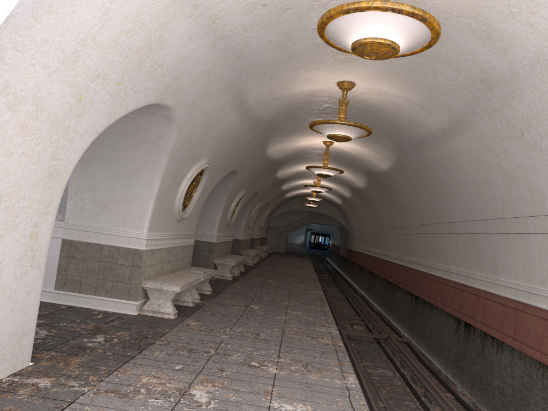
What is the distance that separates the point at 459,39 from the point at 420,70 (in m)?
1.17

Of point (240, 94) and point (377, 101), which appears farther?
point (377, 101)

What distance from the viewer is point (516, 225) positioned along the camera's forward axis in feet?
23.0

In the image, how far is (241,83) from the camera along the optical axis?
667 centimetres

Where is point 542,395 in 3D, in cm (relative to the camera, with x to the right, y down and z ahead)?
(350, 247, 617)

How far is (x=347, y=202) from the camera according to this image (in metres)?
24.2

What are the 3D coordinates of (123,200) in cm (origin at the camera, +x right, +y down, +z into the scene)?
(-228, -7, 719)

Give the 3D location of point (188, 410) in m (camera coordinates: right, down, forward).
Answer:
(-0.69, 1.65, 3.81)

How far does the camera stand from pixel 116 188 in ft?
23.6

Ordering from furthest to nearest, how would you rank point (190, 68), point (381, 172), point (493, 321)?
point (381, 172) → point (493, 321) → point (190, 68)

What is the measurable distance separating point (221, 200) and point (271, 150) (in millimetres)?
1998

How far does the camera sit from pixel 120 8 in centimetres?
366

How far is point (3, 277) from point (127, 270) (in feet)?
11.0

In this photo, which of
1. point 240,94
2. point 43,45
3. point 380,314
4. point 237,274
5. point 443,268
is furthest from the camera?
point 380,314

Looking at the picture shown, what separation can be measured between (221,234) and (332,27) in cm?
1044

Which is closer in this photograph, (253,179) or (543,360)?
(543,360)

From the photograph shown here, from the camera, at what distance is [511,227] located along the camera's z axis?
717 cm

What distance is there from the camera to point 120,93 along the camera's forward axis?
181 inches

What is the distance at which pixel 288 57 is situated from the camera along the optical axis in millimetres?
6363

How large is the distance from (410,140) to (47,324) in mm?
7026

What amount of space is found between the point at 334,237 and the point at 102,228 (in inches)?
1542

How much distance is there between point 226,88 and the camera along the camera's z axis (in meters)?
6.57
